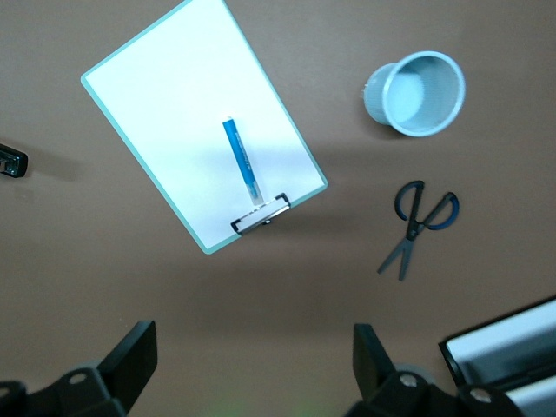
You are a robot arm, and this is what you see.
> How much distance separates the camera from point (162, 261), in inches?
21 inches.
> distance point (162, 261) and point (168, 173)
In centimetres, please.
15 centimetres.
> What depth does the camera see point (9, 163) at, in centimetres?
48 centimetres.
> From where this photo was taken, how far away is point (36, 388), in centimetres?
62 centimetres.
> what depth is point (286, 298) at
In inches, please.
22 inches.
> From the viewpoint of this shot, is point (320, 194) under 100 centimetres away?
Yes.
